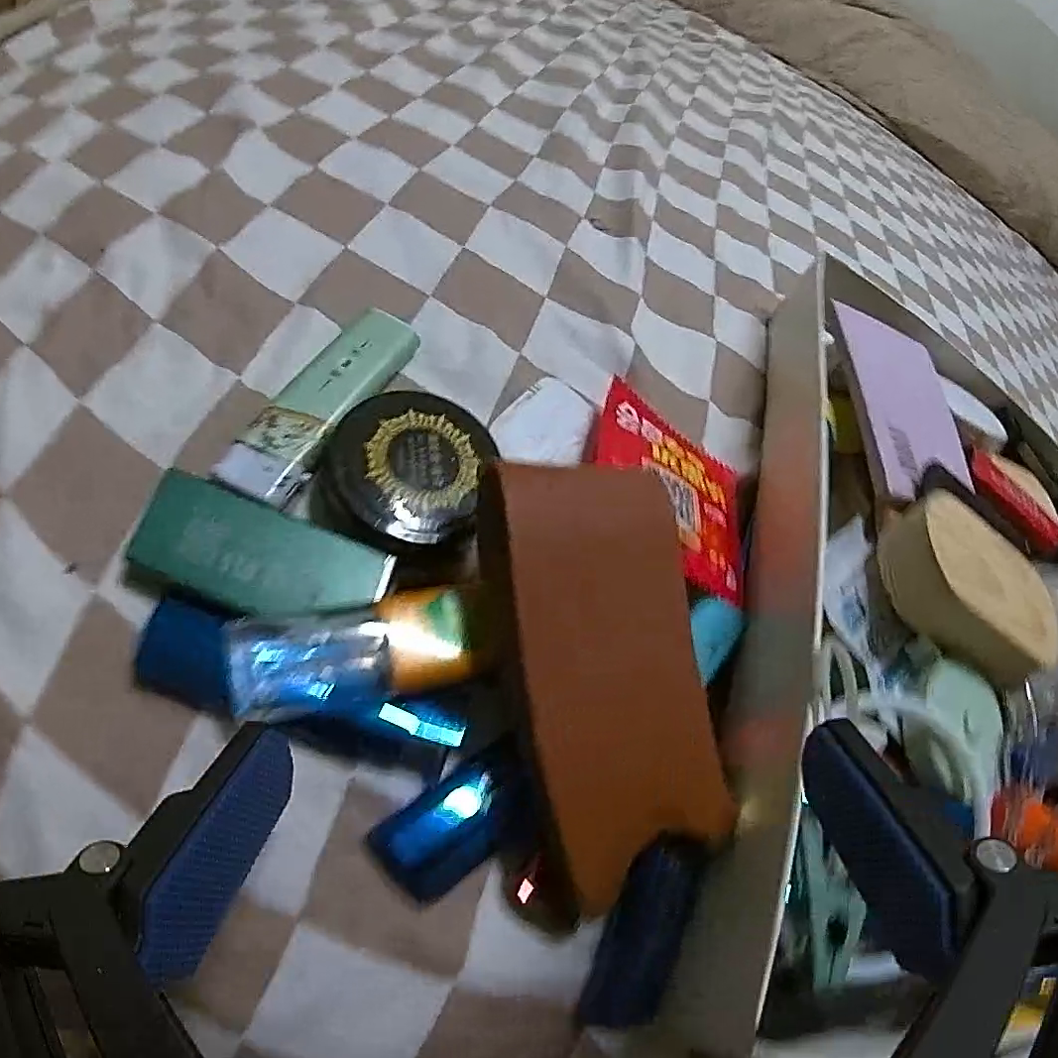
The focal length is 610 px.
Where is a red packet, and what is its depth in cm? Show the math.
Location: (628, 438)
Edge pixels: (607, 395), (739, 562)
Span in pixels = √((739 − 607)² + (562 − 395)²) = 213 px
True span ≈ 7.1 cm
Depth = focal length × true span ÷ span in pixels = 610 × 7.1 ÷ 213 = 20.3 cm
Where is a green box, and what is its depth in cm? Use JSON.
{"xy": [203, 540], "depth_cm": 13.3}
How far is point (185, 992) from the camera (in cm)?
9.7
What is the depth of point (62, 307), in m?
0.146
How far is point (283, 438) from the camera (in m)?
0.155
